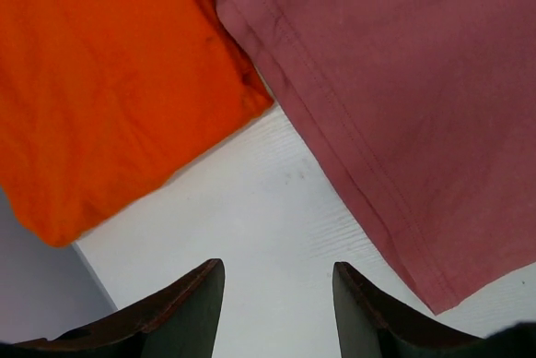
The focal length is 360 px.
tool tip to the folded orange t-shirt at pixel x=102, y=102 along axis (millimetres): 153
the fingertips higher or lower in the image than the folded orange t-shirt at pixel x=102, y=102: lower
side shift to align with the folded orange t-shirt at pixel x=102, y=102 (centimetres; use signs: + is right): -13
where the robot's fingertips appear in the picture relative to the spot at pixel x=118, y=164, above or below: below
